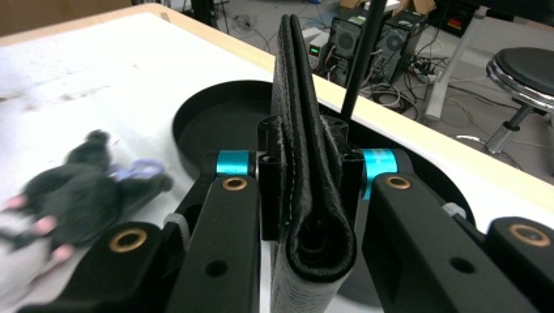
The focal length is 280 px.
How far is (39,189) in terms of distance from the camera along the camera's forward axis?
18.7cm

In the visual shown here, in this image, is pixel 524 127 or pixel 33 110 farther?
pixel 524 127

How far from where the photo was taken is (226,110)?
339 millimetres

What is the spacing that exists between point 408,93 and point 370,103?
127.2 centimetres

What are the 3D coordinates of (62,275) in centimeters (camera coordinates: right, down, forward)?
(-15.1, 8.4, 19.9)

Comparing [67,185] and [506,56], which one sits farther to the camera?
[506,56]

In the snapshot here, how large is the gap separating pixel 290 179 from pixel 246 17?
96.02 inches

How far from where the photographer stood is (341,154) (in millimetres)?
88

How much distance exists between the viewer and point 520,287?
5.4 centimetres

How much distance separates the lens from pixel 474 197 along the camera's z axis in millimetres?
284

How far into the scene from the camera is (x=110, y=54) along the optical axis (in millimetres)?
419

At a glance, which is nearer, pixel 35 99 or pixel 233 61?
pixel 35 99

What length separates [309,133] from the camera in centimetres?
9.7

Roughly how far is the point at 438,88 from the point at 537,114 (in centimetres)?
55.2

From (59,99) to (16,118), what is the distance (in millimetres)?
46

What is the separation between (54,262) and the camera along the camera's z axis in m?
0.189

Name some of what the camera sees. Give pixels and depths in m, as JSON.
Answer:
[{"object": "folded black wallet", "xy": [307, 162], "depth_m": 0.087}]

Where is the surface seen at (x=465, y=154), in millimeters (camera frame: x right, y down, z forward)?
(232, -3, 344)
